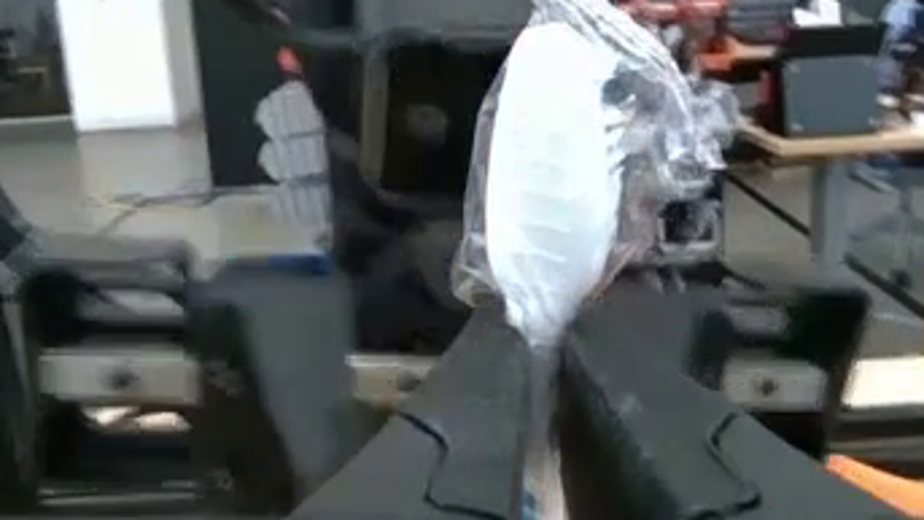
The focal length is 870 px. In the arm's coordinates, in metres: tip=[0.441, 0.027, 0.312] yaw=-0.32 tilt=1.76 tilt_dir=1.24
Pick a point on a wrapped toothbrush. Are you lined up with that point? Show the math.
Wrapped toothbrush: pixel (564, 160)
Going straight down, the gripper lands at: (529, 337)
Gap right in the image ≈ 0.006 m
Gap up in the image ≈ 0.002 m
Image right, in the arm's axes = (cos(yaw), sin(yaw)) = (cos(-0.32), sin(-0.32)) = (0.949, -0.315)
Image up, in the arm's axes = (-sin(yaw), cos(yaw)) = (0.315, 0.949)
Move = gap right × image right + gap up × image up = 0.006 × (0.949, -0.315) + 0.002 × (0.315, 0.949) = (0.006, 0.000) m
Goal = tip + move = (0.441, 0.027) + (0.006, 0.000) = (0.447, 0.027) m
Distance to move = √(0.006² + 0.000²) = 0.006 m
Lined up (within 0.02 m)? 0.006 < 0.02, so yes
